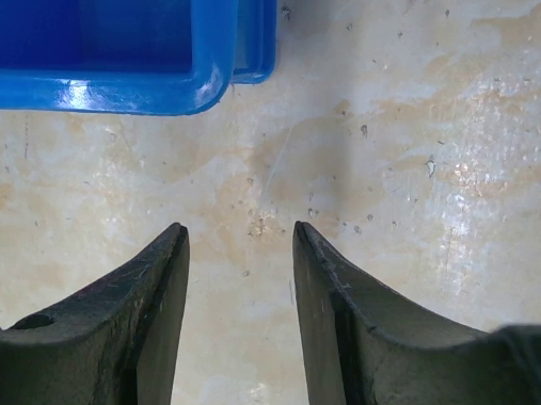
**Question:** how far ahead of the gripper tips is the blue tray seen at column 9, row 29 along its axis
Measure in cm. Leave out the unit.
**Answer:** 6

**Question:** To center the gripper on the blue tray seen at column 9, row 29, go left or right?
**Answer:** left

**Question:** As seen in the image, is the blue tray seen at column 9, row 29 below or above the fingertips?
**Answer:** above

